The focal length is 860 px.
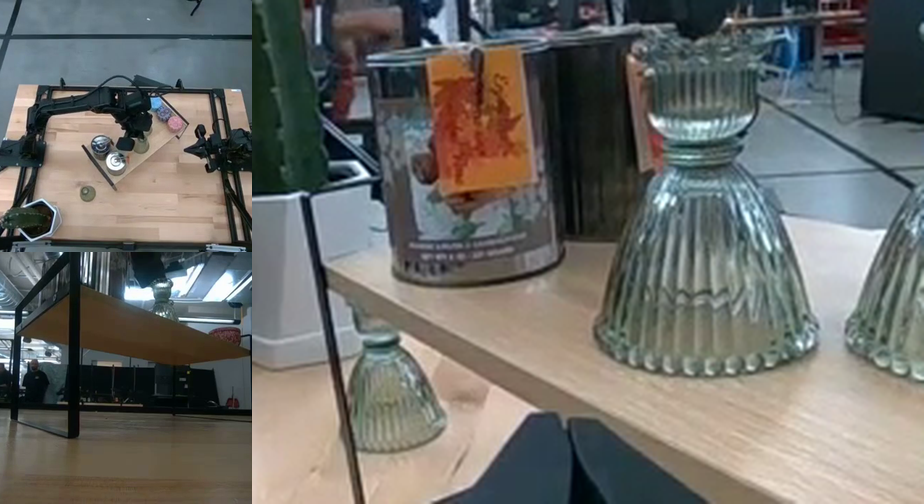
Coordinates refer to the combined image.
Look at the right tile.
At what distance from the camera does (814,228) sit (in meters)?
0.401

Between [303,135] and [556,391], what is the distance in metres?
0.458

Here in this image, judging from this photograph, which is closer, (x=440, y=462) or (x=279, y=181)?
(x=440, y=462)

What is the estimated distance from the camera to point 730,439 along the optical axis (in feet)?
0.698

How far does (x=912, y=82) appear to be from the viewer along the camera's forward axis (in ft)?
17.775

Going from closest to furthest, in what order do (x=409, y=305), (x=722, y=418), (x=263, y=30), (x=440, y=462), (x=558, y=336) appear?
(x=722, y=418), (x=558, y=336), (x=409, y=305), (x=440, y=462), (x=263, y=30)

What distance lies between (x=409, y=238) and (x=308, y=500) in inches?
8.08

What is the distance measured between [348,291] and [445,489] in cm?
15.5

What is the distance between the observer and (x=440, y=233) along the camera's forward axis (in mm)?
336

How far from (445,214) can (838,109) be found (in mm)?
6134

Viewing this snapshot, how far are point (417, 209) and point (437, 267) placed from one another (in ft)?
0.080

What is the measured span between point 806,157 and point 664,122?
4998 millimetres

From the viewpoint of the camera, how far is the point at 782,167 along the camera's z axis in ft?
16.090

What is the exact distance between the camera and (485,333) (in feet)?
0.956

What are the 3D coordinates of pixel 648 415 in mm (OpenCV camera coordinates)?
(15, 43, 227)

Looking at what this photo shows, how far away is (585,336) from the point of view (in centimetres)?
28.5

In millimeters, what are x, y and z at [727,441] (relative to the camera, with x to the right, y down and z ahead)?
(34, 47, 213)

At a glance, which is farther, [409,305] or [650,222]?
[409,305]

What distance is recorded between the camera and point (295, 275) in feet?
2.083

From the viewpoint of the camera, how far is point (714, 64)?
24.7cm

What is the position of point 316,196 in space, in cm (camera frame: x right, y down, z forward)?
(-20.3, -4.1, 62.4)

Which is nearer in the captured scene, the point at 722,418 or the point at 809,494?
the point at 809,494

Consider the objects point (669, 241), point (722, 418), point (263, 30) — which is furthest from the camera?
point (263, 30)
